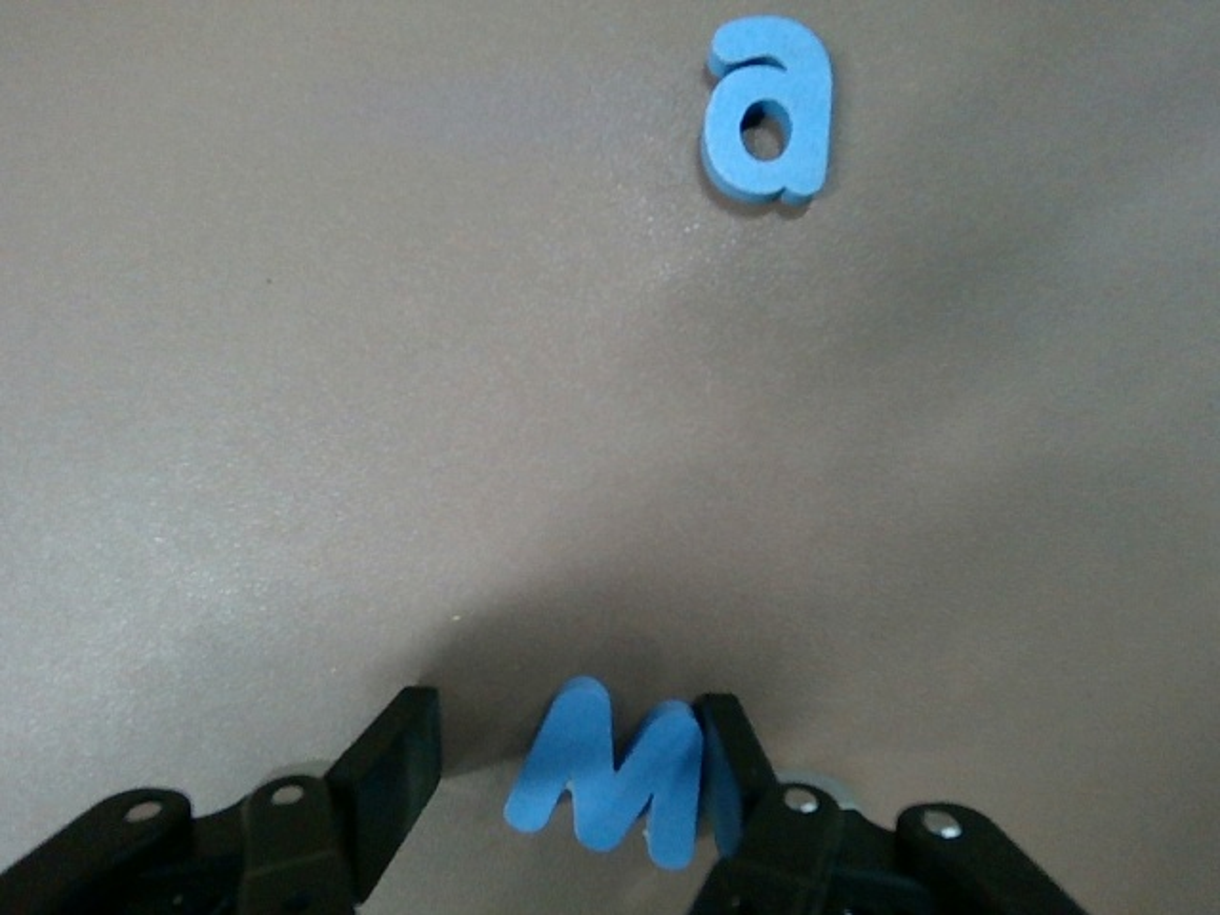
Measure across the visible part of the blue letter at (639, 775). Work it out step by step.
Real span ≈ 3.4 cm
Opposite edges: (532, 748), (698, 791)
Apparent span = √((698 - 532)² + (791 - 748)²) = 171 px
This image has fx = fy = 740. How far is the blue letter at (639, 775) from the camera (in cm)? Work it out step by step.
Depth = focal length × real span / apparent span = 740 × 3.4 / 171 = 14.7 cm
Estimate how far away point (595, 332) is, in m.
0.148
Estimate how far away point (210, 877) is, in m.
0.102
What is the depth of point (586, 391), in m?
0.148
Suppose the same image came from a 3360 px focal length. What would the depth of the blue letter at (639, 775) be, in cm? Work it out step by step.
Depth = focal length × real span / apparent span = 3360 × 3.4 / 171 = 66.8 cm
